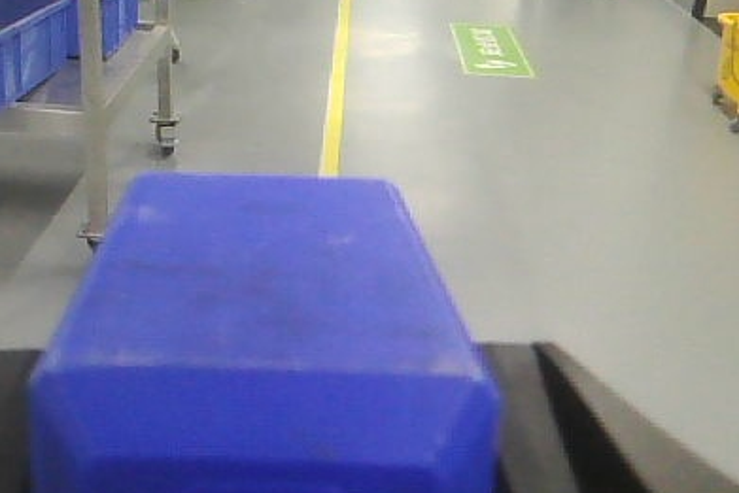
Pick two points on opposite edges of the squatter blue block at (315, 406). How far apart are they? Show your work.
Real size: about 3.9 cm
Opposite edges: (31, 406), (498, 406)
Apparent size = 498 - 31 = 467 px
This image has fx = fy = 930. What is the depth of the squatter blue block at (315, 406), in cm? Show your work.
Depth = focal length * real size / apparent size = 930 * 3.9 / 467 = 7.8 cm
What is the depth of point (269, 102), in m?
3.193
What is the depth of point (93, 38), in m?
1.936
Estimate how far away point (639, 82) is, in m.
3.505
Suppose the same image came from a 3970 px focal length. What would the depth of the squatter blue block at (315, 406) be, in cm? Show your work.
Depth = focal length * real size / apparent size = 3970 * 3.9 / 467 = 33.2 cm
